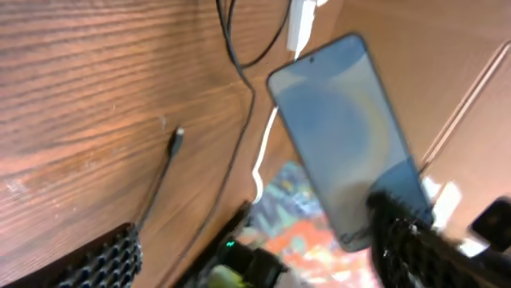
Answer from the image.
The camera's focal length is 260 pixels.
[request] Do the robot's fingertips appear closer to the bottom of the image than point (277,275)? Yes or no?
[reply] no
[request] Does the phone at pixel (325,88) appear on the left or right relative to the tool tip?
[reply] right
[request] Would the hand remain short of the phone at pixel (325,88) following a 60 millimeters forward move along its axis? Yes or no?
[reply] yes
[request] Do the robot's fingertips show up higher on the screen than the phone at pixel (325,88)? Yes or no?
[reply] no
